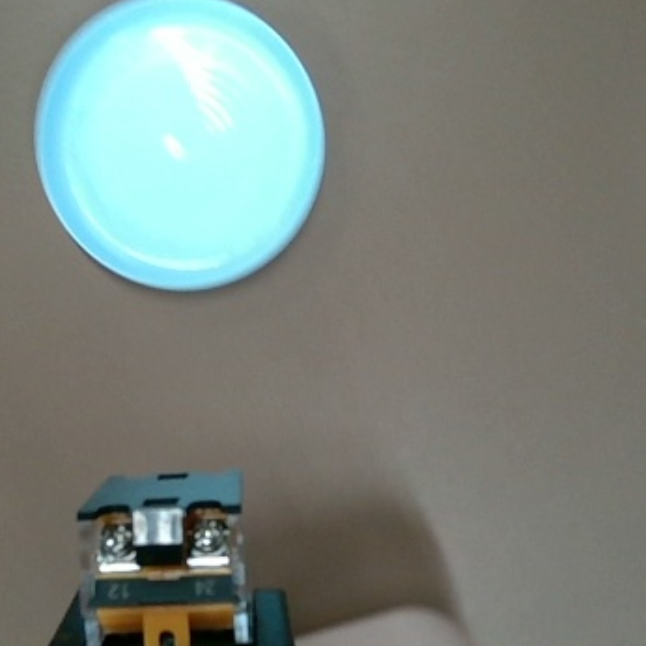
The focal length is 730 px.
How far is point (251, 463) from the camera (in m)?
0.523
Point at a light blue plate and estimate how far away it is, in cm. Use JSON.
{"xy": [180, 127], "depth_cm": 48.0}
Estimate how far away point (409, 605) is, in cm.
54.1
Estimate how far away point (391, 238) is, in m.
0.496
